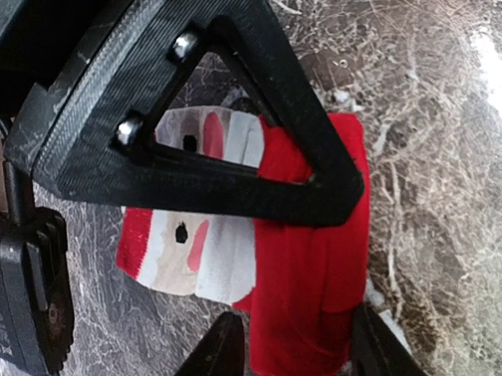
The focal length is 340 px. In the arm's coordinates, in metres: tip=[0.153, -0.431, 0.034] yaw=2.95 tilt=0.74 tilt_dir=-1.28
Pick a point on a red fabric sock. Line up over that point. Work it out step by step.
Red fabric sock: at (308, 291)
Spot straight below the gripper: (297, 324)
Offset right in the picture ≈ 0.003 m
Offset up in the picture ≈ 0.010 m
Picture right, in the arm's axes = (cos(yaw), sin(yaw)) = (cos(2.95), sin(2.95)) = (-0.982, 0.190)
Picture up, in the arm's axes = (-sin(yaw), cos(yaw)) = (-0.190, -0.982)
Move = offset right × picture right + offset up × picture up = 0.003 × (-0.982, 0.190) + 0.010 × (-0.190, -0.982) = (-0.005, -0.009) m
New position = tip + move = (0.153, -0.431) + (-0.005, -0.009) = (0.148, -0.440) m
Distance to move = √((-0.005)² + (-0.009)²) = 0.010 m
Lined up to begin with (within 0.02 m)? 0.010 < 0.02, so yes
